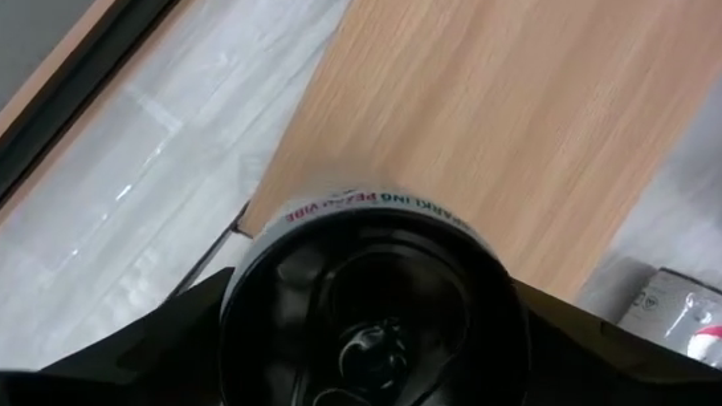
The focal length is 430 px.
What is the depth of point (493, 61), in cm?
22.8
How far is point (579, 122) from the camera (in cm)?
23.3
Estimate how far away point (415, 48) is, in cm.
22.9
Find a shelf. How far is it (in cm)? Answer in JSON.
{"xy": [505, 113], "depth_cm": 23.2}
